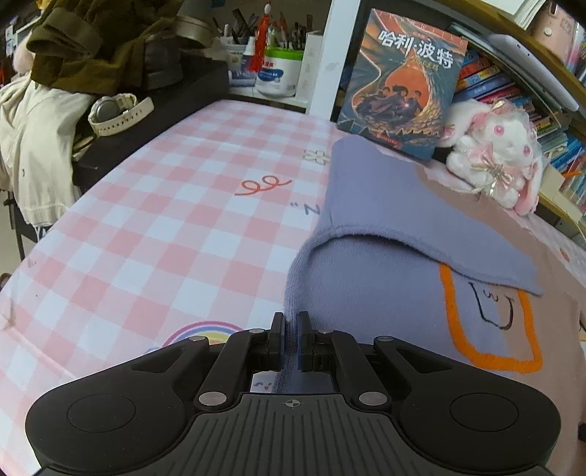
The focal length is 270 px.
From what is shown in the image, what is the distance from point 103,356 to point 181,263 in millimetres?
89

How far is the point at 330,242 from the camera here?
0.220 m

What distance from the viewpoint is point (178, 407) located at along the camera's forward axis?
0.175ft

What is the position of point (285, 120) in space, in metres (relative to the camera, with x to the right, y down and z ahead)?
(-0.013, -0.214, 0.406)

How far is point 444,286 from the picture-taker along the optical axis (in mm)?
209

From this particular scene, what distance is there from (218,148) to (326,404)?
1.040 feet

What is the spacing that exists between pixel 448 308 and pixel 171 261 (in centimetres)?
22.1

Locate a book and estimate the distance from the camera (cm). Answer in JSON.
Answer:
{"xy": [401, 80], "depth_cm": 34.1}

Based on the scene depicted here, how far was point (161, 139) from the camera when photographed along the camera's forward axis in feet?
1.005

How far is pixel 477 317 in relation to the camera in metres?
0.195

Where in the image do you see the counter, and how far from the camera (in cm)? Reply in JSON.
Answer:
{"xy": [154, 234], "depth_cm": 20.1}

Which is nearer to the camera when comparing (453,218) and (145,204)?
(145,204)

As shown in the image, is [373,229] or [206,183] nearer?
[373,229]

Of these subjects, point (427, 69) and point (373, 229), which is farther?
point (427, 69)

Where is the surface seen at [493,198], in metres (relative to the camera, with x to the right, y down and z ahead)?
(0.342, -0.093, 0.370)

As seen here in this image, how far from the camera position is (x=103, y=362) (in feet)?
0.418

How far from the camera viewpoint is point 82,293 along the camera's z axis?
0.152 meters

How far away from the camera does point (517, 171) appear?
0.331 meters

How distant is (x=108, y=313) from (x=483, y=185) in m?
0.514
